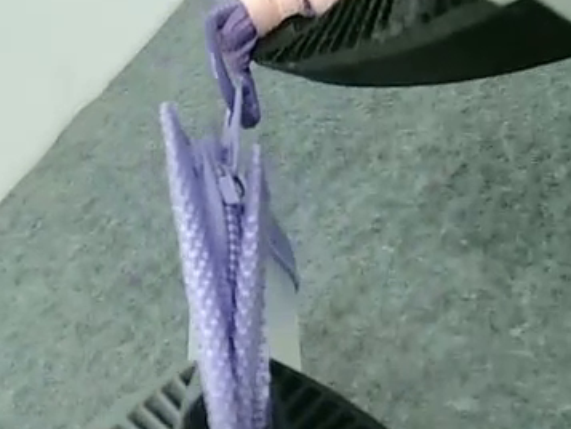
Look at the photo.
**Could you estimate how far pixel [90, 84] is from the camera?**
Pixel [90, 84] lies at roughly 0.587 metres from the camera.

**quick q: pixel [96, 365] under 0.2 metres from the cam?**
no

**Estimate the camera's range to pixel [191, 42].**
The depth of pixel [191, 42] is 0.591 metres.

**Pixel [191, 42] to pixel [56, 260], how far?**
The real-world distance between pixel [191, 42] and pixel [56, 260] is approximately 0.227 metres.

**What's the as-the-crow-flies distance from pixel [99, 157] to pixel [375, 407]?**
distance from pixel [99, 157] to pixel [375, 407] is roughly 0.315 metres

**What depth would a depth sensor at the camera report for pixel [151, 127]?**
The distance between the lens and pixel [151, 127] is 0.521 metres.

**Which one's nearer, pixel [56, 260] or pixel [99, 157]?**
Of the two, pixel [56, 260] and pixel [99, 157], the one nearest the camera is pixel [56, 260].

